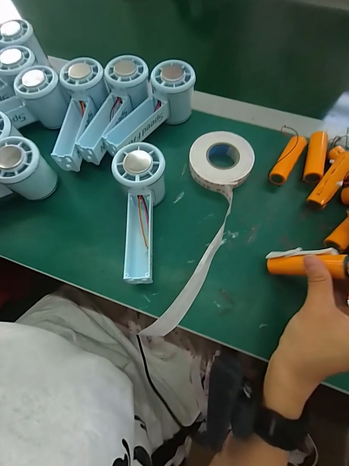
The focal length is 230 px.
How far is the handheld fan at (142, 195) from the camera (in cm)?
25.8
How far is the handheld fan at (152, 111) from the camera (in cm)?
31.1
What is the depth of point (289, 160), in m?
0.295
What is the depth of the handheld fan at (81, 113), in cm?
31.1
